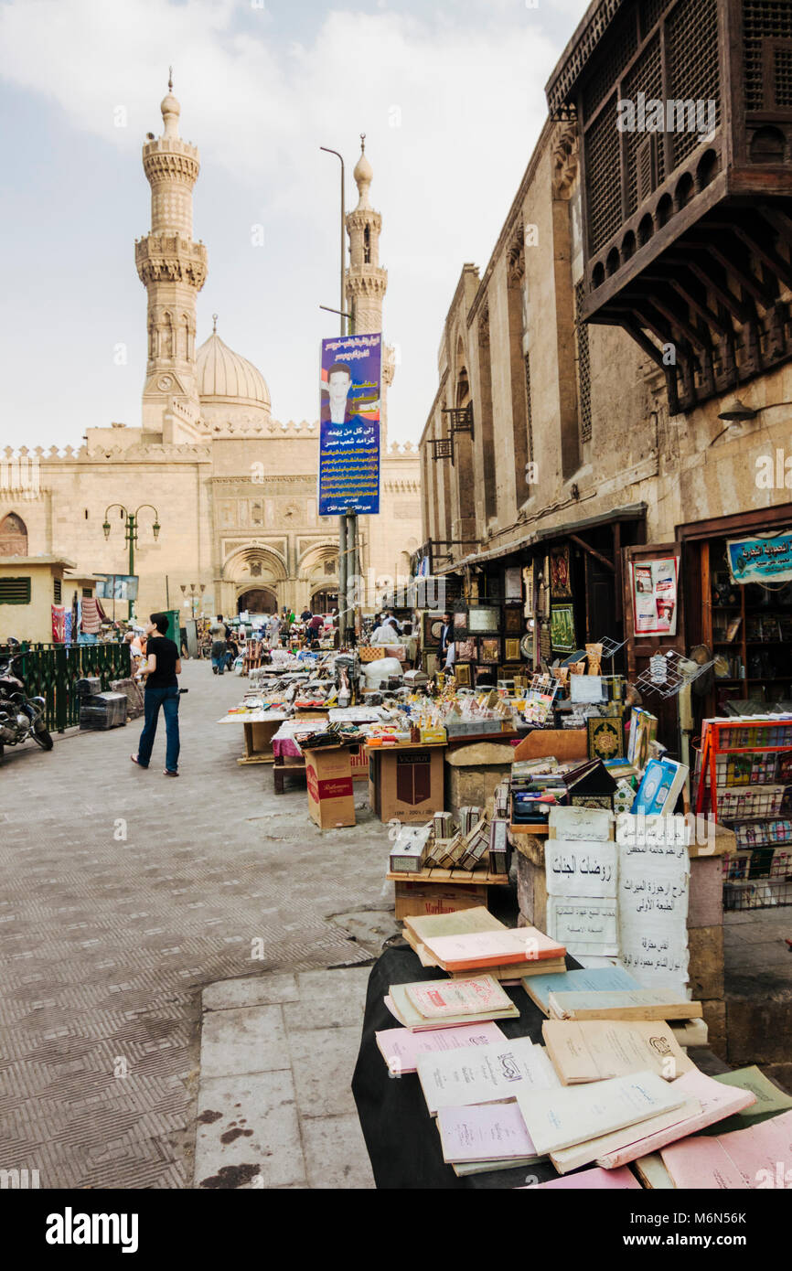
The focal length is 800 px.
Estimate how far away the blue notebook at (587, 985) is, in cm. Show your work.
Opposite edges: (530, 997), (627, 971)
True span: about 31.2 cm
Span in pixels = sqrt((627 - 530)^2 + (997 - 971)^2) = 100 px
Depth = focal length * true span / span in pixels = 800 * 31.2 / 100 = 249.6 cm
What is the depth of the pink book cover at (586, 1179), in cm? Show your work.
Opposite edges: (531, 1184), (640, 1184)
True span: about 22.2 cm
Span in pixels = 640 - 531 = 109 px
Depth = focal length * true span / span in pixels = 800 * 22.2 / 109 = 162.9 cm
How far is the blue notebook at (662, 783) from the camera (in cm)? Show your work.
Opposite edges: (669, 758), (648, 814)
True span: about 27.4 cm
Span in pixels = sqrt((669 - 648)^2 + (814 - 758)^2) = 60 px
Depth = focal length * true span / span in pixels = 800 * 27.4 / 60 = 365.3 cm
